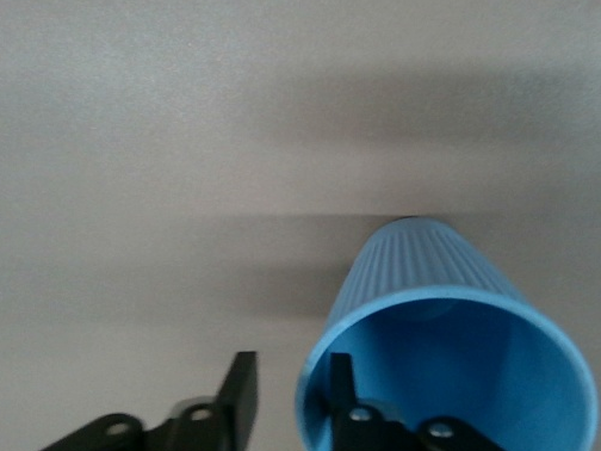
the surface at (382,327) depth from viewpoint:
220 mm
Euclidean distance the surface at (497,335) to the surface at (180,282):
147 mm
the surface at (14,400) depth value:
255 mm
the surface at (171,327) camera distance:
238 mm
